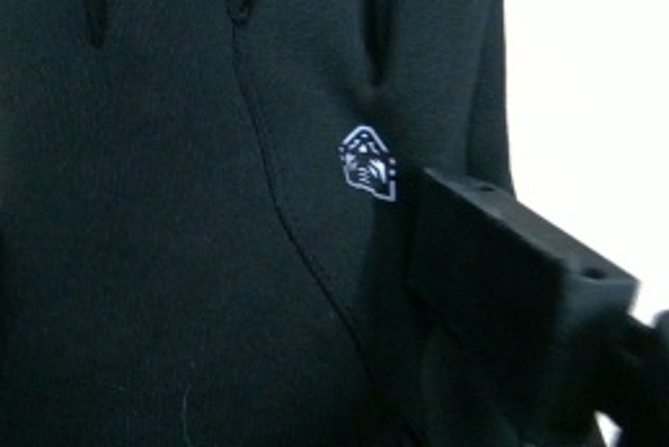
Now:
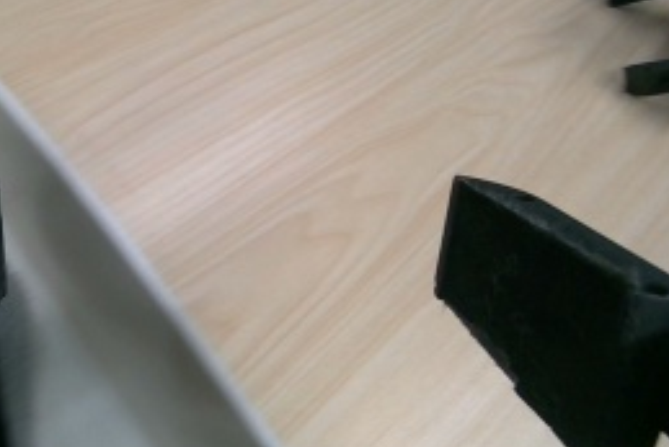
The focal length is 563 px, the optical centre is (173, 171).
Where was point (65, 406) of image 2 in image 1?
out of view
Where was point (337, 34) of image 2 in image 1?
out of view
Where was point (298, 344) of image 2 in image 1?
out of view
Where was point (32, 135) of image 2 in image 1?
out of view
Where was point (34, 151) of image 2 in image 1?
out of view
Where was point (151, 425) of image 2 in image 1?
out of view
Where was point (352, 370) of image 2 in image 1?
out of view
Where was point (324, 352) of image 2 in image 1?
out of view
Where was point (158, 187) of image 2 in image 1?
out of view
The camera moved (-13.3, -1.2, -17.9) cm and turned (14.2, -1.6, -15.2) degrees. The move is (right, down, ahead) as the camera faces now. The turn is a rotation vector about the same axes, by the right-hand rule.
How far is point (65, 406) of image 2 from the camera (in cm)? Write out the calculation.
Match in image 1: out of view, so can't triangulate
Estimated depth ≈ 22.8 cm
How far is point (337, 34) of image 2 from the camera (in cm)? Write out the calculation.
Match in image 1: out of view, so can't triangulate
Estimated depth ≈ 35.8 cm
